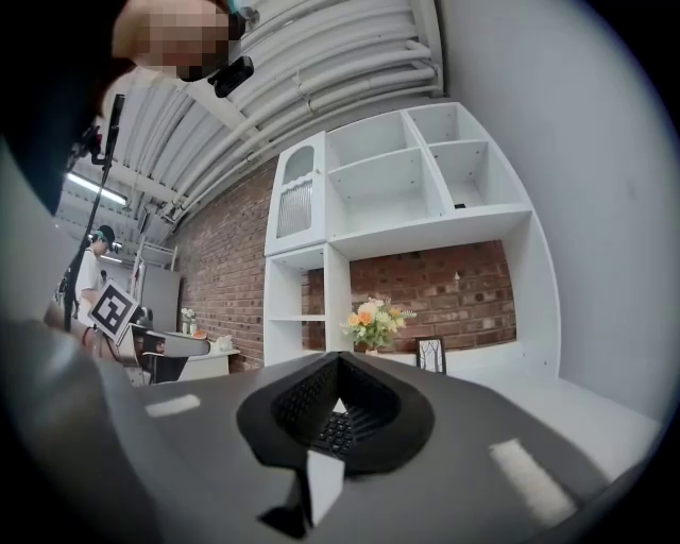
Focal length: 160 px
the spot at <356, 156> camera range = 76.4cm.
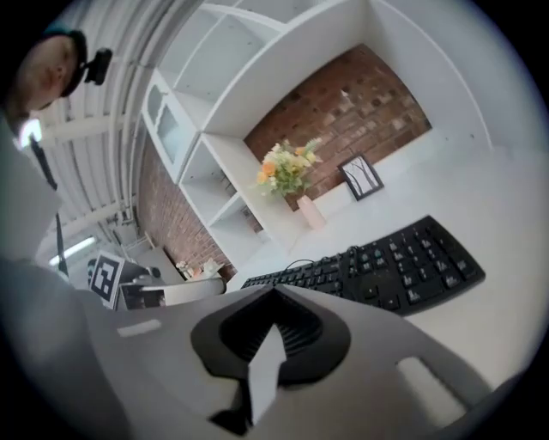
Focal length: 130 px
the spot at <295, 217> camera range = 56.5cm.
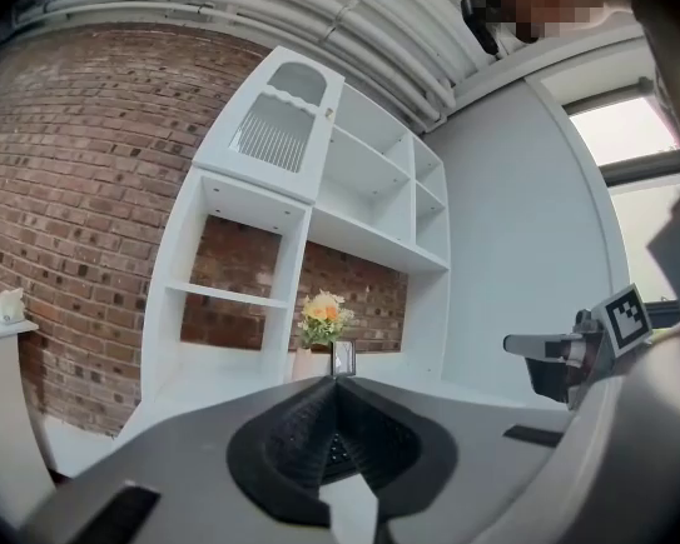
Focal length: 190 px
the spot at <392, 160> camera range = 83.2cm.
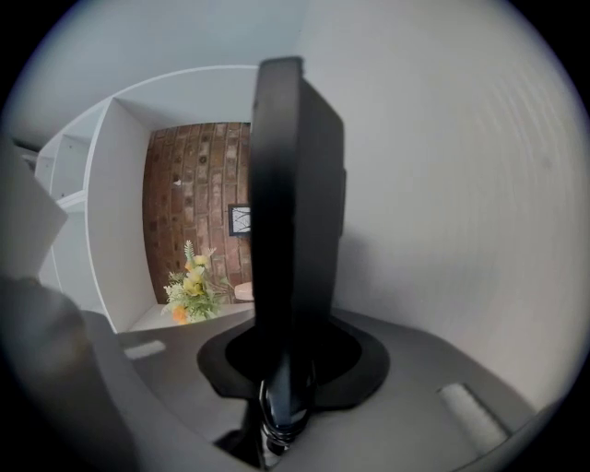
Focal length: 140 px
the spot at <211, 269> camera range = 51.8cm.
